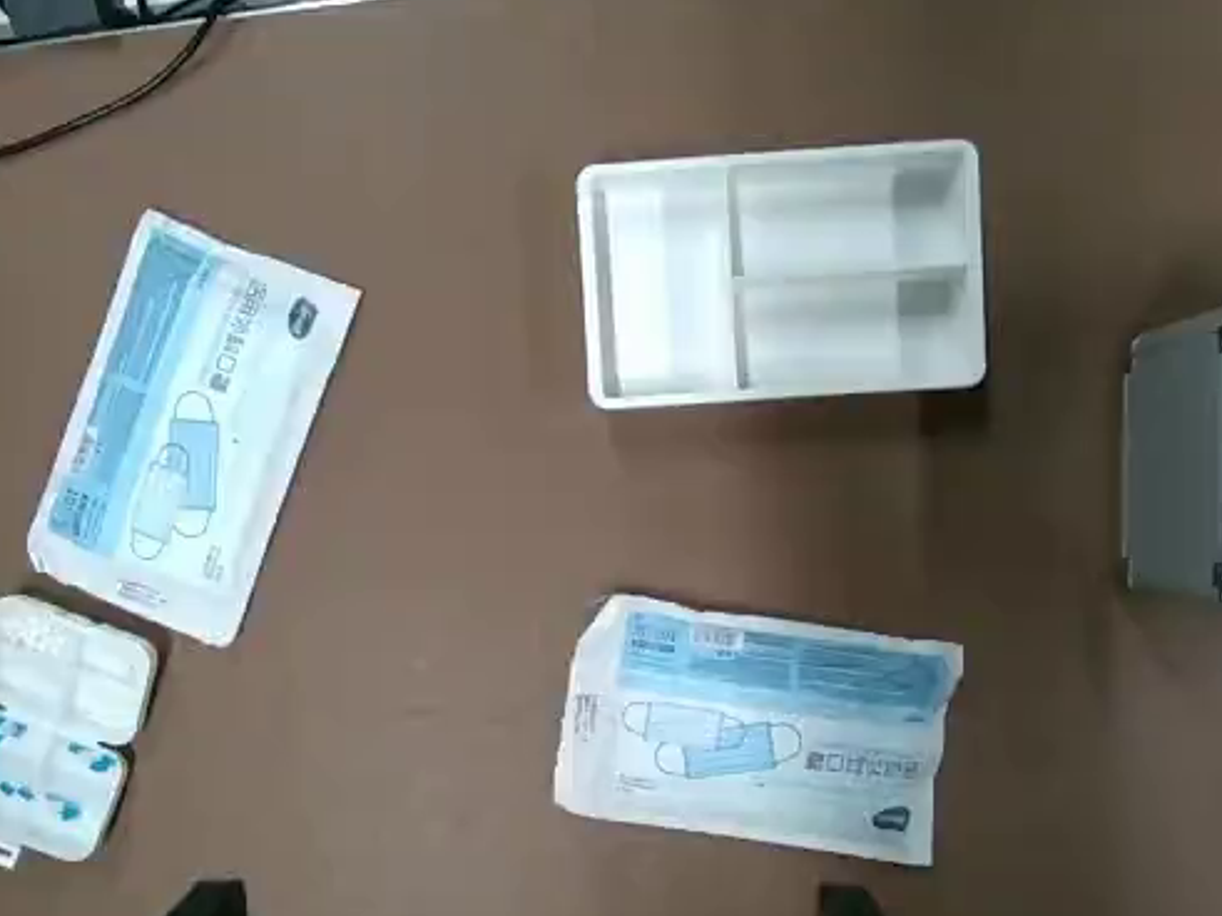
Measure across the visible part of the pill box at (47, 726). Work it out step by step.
Actual size ~ 17.6 cm
Opposite edges: (5, 867), (80, 617)
Size in the image = sqrt((80 - 5)**2 + (867 - 617)**2) = 261 px
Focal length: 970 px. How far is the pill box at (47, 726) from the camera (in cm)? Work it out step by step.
Distance = focal length * actual size / size in the image = 970 * 17.6 / 261 = 65.4 cm
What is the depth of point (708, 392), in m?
0.594
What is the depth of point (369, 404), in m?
0.617
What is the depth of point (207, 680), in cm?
63.4
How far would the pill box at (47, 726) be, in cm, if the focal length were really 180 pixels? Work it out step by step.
Distance = focal length * actual size / size in the image = 180 * 17.6 / 261 = 12.1 cm
